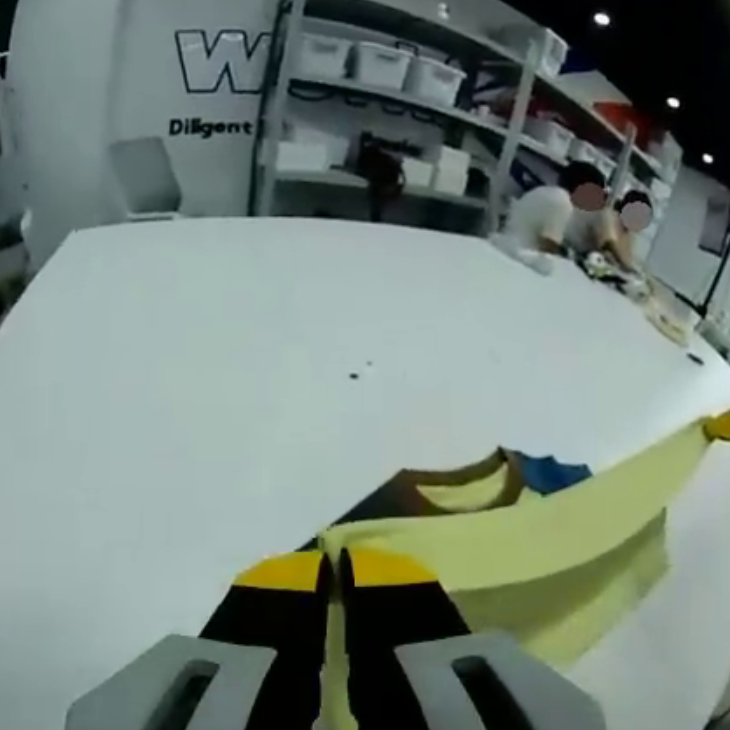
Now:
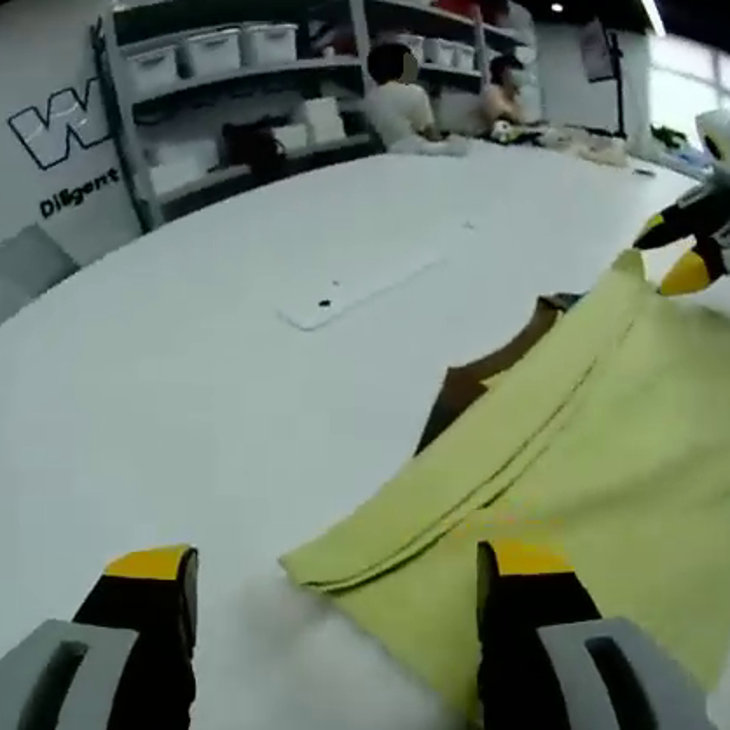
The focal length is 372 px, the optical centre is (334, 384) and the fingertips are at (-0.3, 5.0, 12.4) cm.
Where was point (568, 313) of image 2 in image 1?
[511, 468]
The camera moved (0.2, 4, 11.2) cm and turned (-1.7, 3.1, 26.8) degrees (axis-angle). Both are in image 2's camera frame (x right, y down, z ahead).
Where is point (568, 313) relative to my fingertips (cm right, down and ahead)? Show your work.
Match in image 1: (511, 468)
Lens distortion: too large to triangulate
Depth by eye ~ 23.2 cm
Right of the camera ~ 17.2 cm
Down from the camera ~ -5.3 cm
From the fingertips = (right, down, depth) - fingertips = (17.2, -5.3, 23.2) - (-0.3, 5.0, 12.4) = (17.5, -10.3, 10.8) cm
Between the fingers? no
